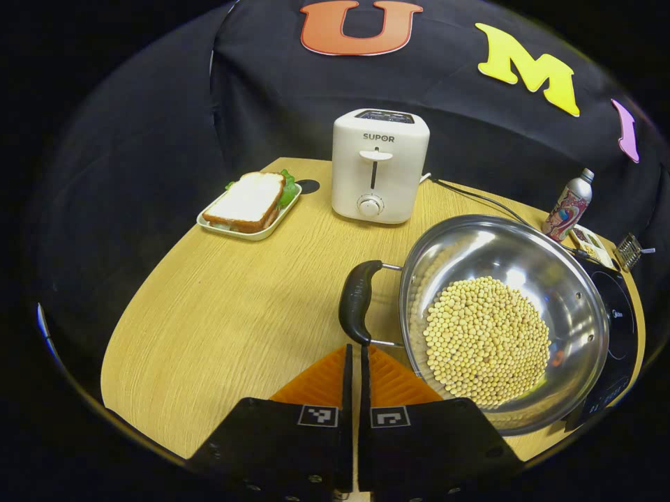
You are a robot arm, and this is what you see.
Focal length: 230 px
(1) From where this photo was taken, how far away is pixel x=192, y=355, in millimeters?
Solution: 170
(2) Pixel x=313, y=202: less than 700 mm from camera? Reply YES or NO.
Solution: YES.
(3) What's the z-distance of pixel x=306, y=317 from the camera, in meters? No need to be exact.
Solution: 0.21
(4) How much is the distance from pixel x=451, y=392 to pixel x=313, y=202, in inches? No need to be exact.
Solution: 13
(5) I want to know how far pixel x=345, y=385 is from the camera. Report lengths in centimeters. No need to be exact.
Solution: 9
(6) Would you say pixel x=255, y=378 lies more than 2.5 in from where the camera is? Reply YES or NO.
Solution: YES.
